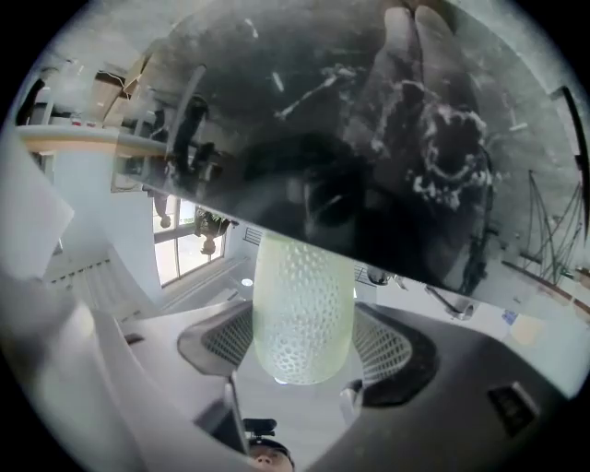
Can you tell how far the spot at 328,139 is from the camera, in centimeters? 4.3 centimeters
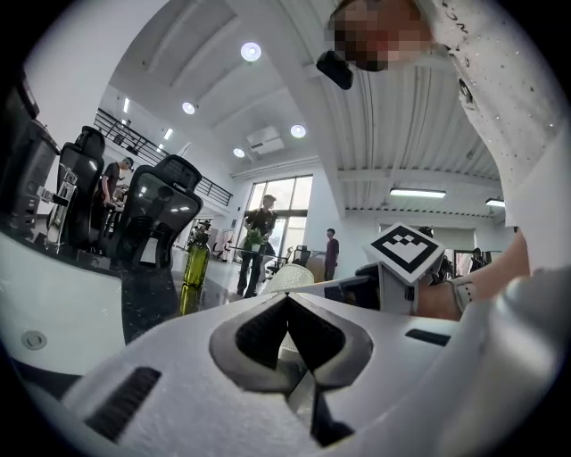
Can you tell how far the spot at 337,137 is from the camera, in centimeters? 201.7 centimeters
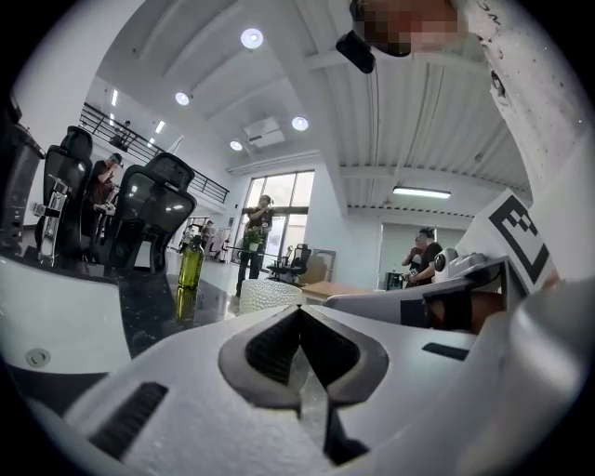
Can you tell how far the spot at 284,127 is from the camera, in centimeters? 394.6 centimeters
